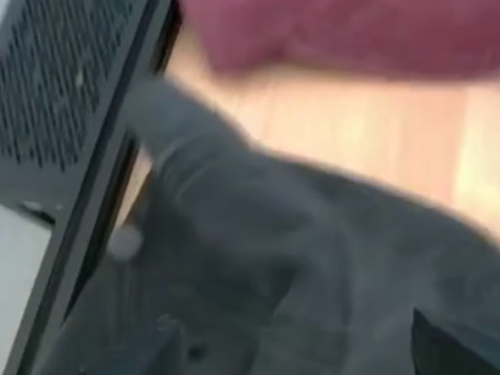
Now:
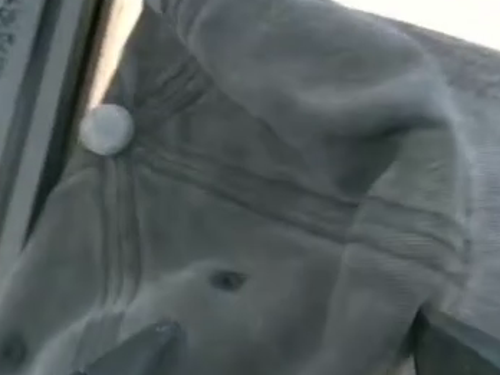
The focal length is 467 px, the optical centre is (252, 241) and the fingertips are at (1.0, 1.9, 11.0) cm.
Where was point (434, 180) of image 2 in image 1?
[315, 302]
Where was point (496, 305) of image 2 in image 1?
out of view
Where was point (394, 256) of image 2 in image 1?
[290, 351]
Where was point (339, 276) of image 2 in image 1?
[257, 359]
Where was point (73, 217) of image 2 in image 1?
[98, 303]
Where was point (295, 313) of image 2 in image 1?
out of view
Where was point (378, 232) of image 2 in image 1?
[281, 333]
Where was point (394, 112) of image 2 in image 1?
[291, 258]
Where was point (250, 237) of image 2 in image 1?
[216, 323]
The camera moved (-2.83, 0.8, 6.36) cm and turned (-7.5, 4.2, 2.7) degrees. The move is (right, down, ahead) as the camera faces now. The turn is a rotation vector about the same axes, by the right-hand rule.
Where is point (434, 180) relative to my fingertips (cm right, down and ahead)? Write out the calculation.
Same point in image 1: (315, 302)
Lens distortion: small
Corrected for the turn = (315, 302) rotated by (7.5, -4.2, -2.7) degrees = (281, 238)
Disparity in x = 281 - 434 = -153 px
Pixels from centre = 281 - 252 = 29 px
Depth = (focal length · move right - pixels from centre · move ahead) / disparity = (467 · (-2.83) - 29 · 6.36) / (-153) = (-1321.61 - 184.44) / (-153) = -1506.05 / (-153) = 9.8 cm
Right of the camera = (x - centre x) · depth / focal length = (434 - 252) · 9.8 / 467 = 3.8 cm
Down from the camera = (y - centre y) · depth / focal length = (180 - 241) · 9.8 / 467 = -1.3 cm
Offset = (right, down, depth) - fingertips = (3.8, -1.3, 9.8) - (1.0, 1.9, 11.0) = (2.8, -3.2, -1.2) cm
Would closing now pinch that exact spot? no
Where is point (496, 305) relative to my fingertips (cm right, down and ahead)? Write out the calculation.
Same point in image 1: out of view, so can't triangulate
Estimated depth ≈ 10.8 cm
Right of the camera = (x - centre x) · depth / focal length = (496 - 252) · 10.8 / 467 = 5.6 cm
Down from the camera = (y - centre y) · depth / focal length = (305 - 241) · 10.8 / 467 = 1.5 cm
Offset = (right, down, depth) - fingertips = (5.6, 1.5, 10.8) - (1.0, 1.9, 11.0) = (4.6, -0.4, -0.2) cm
Would closing now pinch that exact spot? maybe
